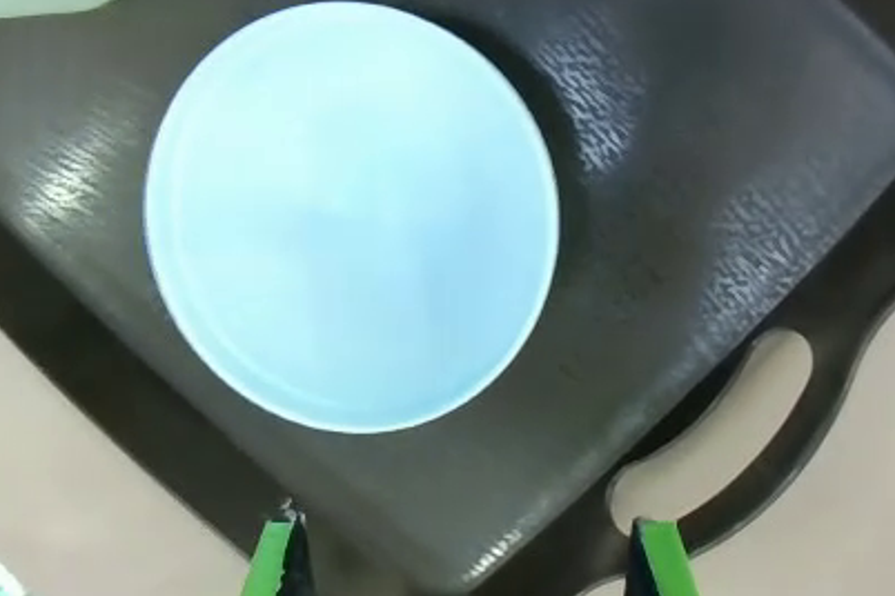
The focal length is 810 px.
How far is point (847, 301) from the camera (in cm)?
21.8
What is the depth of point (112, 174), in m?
0.276
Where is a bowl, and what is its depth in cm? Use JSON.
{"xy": [350, 214], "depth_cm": 21.2}
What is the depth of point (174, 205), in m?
0.215
